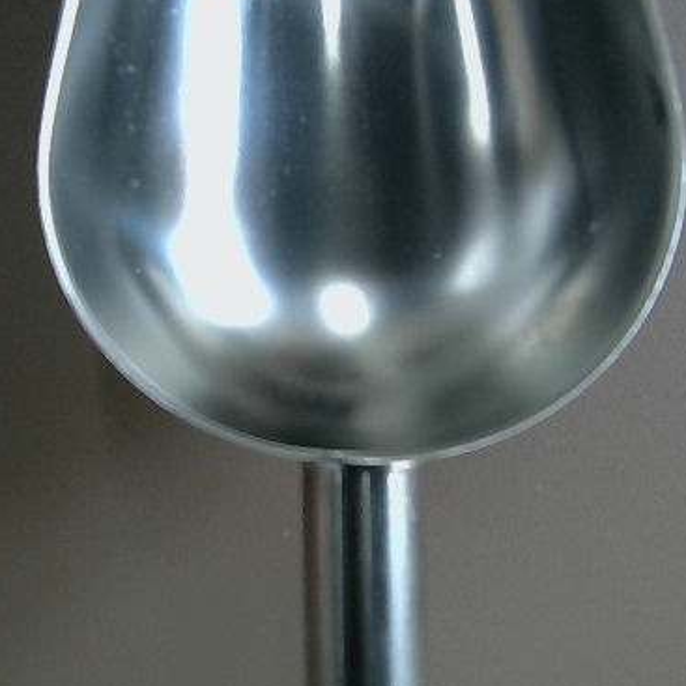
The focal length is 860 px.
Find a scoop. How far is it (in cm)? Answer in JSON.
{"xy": [365, 146], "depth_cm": 13.2}
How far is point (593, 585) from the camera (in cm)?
20.3
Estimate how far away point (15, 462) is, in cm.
19.5
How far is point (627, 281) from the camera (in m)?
0.130
